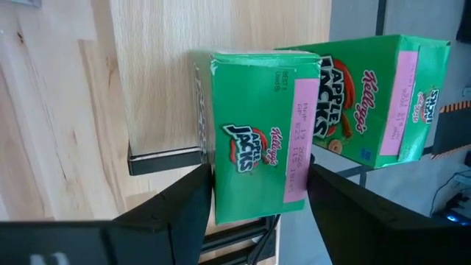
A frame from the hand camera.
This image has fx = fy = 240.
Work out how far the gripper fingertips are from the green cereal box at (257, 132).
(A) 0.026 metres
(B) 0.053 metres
(A) 0.026 metres

